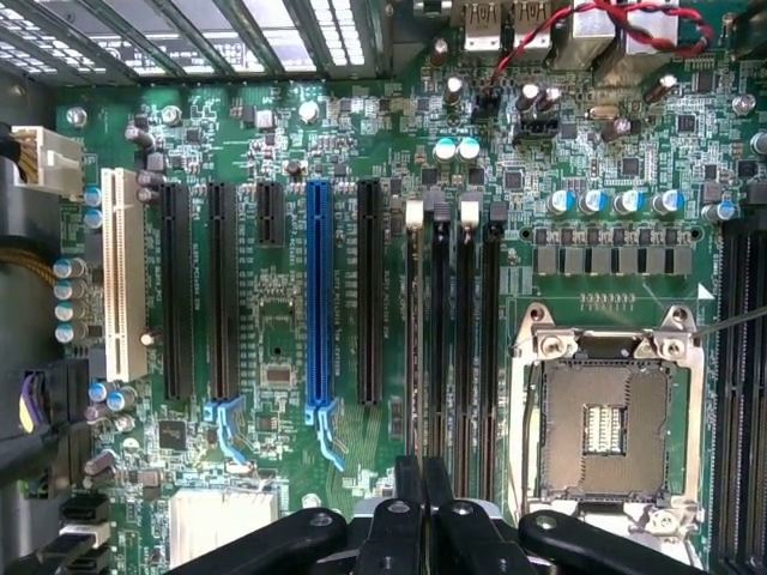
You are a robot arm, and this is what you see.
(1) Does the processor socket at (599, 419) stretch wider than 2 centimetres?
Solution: Yes.
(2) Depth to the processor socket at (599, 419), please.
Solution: 192 millimetres.
